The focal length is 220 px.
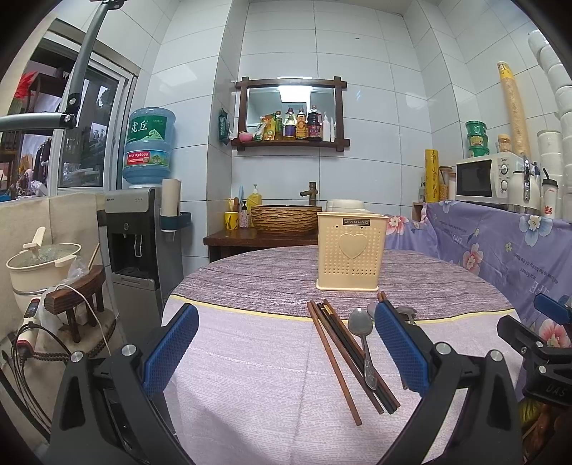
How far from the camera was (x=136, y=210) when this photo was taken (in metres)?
0.786

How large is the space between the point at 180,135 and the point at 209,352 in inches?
45.20

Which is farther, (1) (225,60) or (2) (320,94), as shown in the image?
(2) (320,94)

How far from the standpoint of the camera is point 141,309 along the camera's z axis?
0.873m

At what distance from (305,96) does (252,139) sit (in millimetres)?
500

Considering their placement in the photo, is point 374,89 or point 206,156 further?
point 374,89

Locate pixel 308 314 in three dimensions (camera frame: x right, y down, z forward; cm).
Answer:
(3.6, 12.2, 34.5)

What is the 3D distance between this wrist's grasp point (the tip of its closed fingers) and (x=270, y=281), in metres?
0.363

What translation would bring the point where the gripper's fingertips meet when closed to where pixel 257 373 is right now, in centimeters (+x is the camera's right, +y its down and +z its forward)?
(-3.2, 11.2, 7.7)

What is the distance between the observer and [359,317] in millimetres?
299

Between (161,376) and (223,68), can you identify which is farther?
(223,68)

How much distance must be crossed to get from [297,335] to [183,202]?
101.7cm

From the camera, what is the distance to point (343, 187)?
1399mm

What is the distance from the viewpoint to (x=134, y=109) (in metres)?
0.902

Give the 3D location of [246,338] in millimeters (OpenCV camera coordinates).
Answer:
(-55, 134, 275)

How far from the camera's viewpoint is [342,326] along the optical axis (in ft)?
0.972

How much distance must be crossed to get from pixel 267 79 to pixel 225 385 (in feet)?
5.463

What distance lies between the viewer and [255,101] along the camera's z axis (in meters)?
1.328

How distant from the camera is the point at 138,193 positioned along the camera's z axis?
2.540ft

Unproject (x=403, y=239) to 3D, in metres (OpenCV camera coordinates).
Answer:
(0.544, -0.006, 0.927)

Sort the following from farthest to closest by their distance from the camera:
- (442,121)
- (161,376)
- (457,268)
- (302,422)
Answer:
(442,121) > (457,268) > (302,422) > (161,376)

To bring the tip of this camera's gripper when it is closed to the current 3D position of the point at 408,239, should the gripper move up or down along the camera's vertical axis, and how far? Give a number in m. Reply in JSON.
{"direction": "up", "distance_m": 0.040}

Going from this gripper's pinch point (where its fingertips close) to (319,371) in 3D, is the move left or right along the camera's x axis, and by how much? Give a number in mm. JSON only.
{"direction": "right", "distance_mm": 37}

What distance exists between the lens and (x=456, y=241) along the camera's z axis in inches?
33.77

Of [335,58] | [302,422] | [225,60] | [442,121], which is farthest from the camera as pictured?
[335,58]

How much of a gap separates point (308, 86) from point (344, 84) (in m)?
0.257

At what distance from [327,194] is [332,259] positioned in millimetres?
1059
